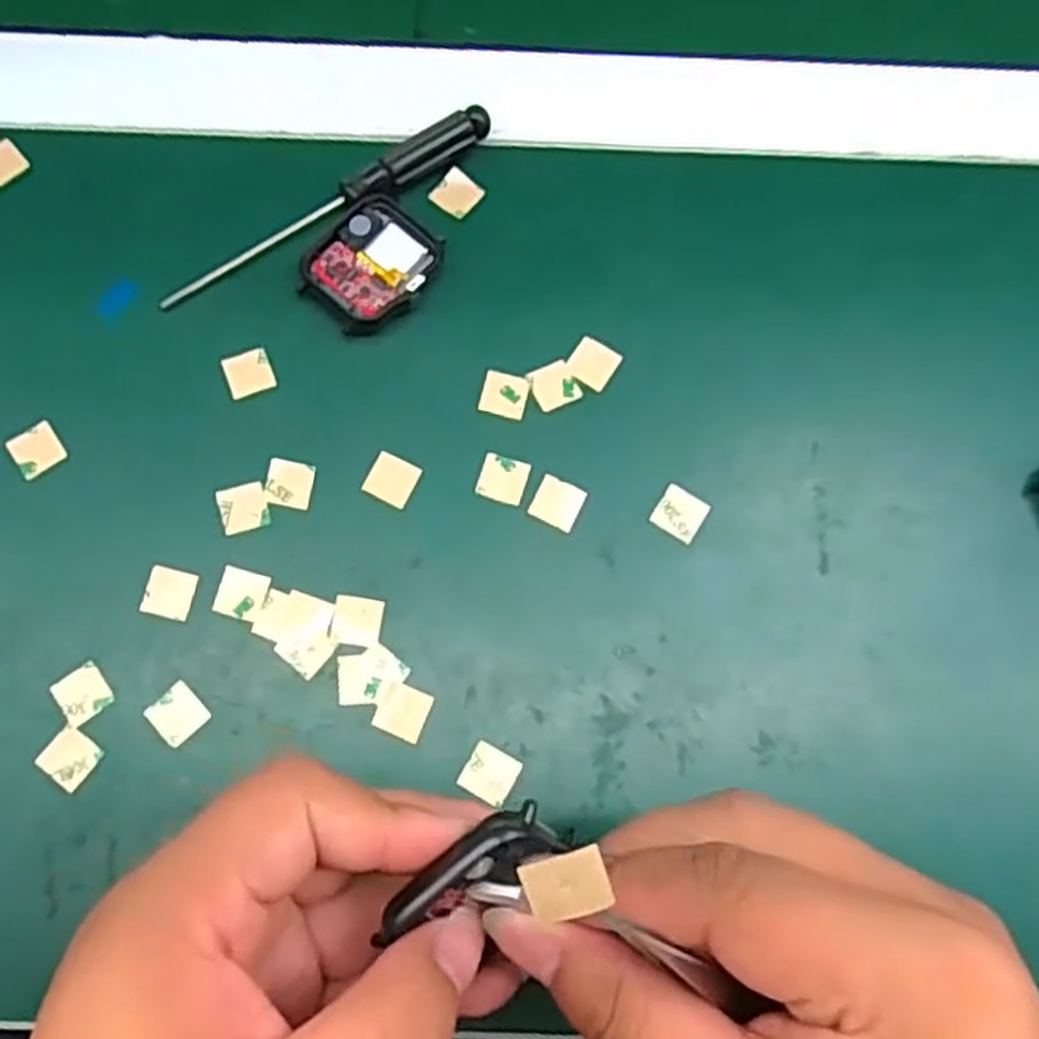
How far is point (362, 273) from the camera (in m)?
0.31
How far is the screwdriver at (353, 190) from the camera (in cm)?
31.9
